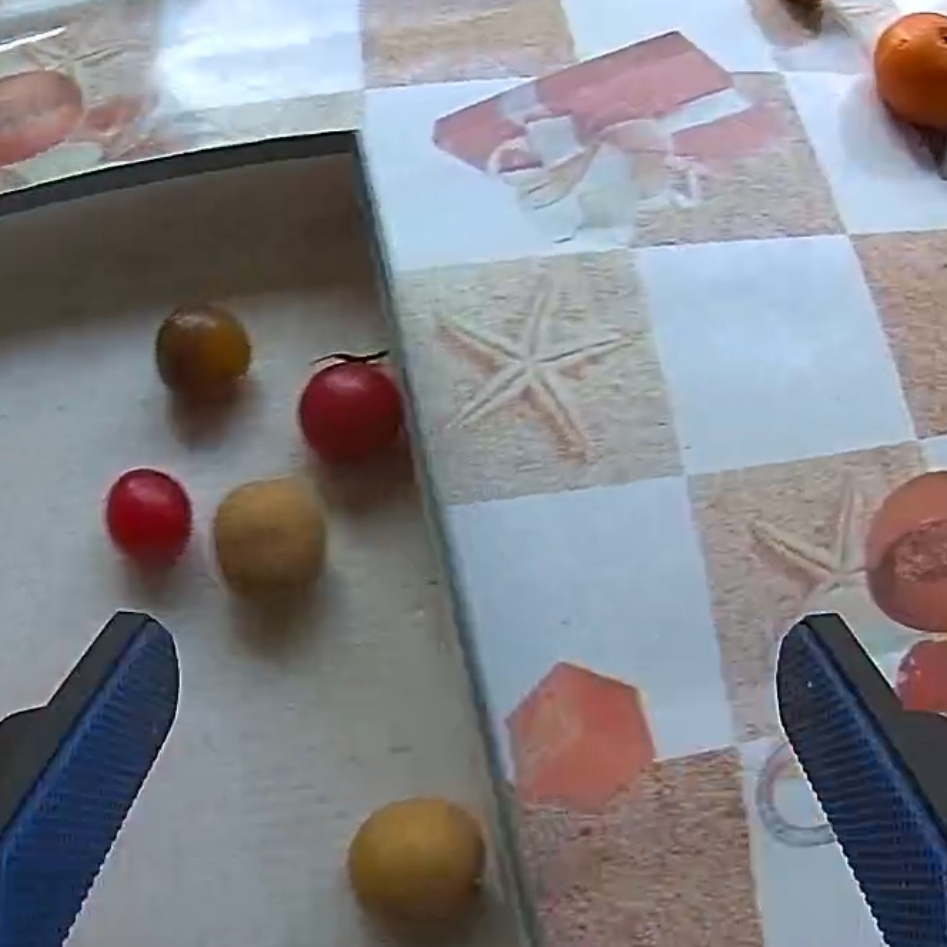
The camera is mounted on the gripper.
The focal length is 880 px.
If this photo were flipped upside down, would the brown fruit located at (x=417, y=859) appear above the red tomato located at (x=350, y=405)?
yes

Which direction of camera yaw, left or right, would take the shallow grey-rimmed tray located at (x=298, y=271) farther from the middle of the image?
right

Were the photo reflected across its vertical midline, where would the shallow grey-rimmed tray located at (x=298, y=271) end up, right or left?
right

